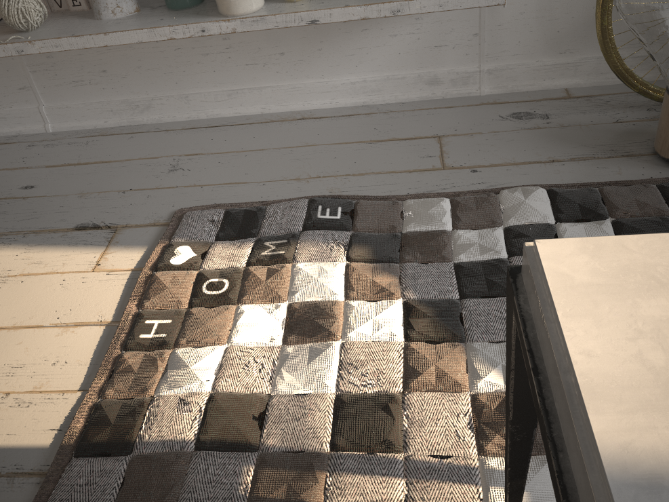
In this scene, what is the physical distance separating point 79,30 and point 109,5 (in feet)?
0.33

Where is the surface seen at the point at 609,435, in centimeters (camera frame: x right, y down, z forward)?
(16, 10, 35)

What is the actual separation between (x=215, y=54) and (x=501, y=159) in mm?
882

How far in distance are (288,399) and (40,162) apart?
3.99 ft

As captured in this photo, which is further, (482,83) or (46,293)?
(482,83)

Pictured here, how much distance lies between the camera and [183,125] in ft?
6.00

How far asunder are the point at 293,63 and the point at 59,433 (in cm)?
116

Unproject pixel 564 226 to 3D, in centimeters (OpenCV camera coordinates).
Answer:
(47, -5, 123)

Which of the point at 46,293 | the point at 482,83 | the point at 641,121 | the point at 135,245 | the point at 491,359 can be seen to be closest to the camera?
the point at 491,359

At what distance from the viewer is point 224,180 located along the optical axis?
1.57m

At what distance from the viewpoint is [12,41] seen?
1.44 metres

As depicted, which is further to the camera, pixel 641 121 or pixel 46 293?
pixel 641 121

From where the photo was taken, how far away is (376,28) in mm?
1645

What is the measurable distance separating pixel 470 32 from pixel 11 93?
1.43m

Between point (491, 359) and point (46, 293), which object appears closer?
point (491, 359)

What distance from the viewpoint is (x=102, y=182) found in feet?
5.37

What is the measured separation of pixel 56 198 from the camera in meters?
1.60

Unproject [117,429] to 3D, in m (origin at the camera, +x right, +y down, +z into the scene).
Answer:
(-0.35, 0.29, 0.99)

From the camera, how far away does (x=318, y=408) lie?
3.21 ft

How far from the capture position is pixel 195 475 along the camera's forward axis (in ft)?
2.97

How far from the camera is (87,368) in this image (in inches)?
44.6

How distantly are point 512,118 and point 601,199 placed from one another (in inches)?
16.8

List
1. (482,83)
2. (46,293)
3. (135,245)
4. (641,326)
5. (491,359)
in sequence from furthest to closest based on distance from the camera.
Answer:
1. (482,83)
2. (135,245)
3. (46,293)
4. (491,359)
5. (641,326)
